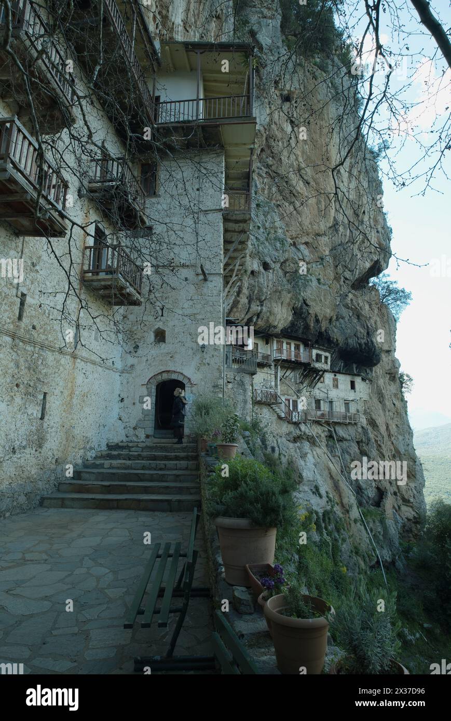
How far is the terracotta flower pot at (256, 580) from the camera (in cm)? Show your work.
Edge pixels: (256, 564), (256, 598)
Actual size ~ 24.9 cm
Size in pixels = 598 - 564 = 34 px
Focal length ~ 390 px
Depth = focal length * actual size / size in pixels = 390 * 24.9 / 34 = 285.6 cm
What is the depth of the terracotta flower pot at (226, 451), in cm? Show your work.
Edge pixels: (216, 446), (237, 446)
Actual size ~ 38.2 cm
Size in pixels = 237 - 216 = 21 px
Depth = focal length * actual size / size in pixels = 390 * 38.2 / 21 = 709.4 cm
